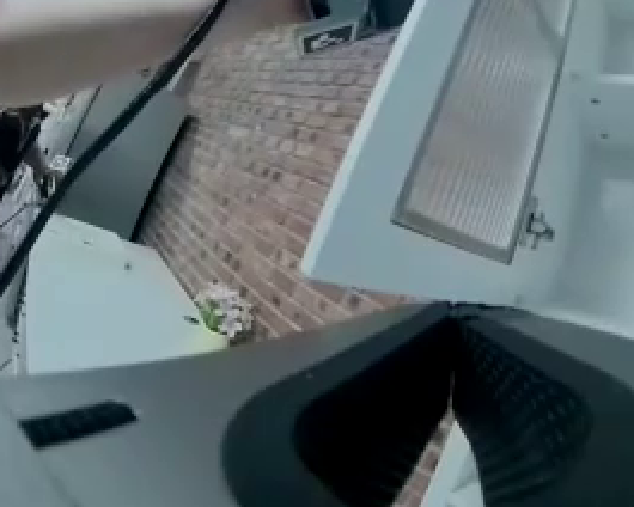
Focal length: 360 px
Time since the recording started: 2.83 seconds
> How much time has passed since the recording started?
2.83 seconds
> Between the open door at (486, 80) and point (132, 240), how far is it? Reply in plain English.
It comes to 233.1 cm.
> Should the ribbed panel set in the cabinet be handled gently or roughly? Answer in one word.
Gently
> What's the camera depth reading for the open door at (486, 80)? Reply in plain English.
The camera is 25.8 cm from the open door at (486, 80).
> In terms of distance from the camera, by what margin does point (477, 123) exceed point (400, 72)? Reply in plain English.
6.5 cm farther.
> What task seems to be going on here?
Opening or closing a cabinet
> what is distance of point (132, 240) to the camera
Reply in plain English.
I'd say 223.7 cm.
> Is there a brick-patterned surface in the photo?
Yes, there is.
